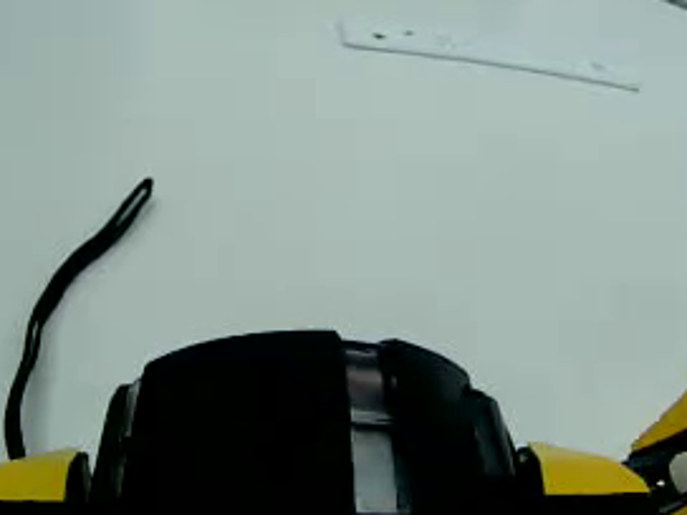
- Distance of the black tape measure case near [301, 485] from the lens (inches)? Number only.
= 2.8
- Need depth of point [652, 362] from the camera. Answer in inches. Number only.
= 8.2
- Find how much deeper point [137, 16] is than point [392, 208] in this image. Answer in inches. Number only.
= 5.2
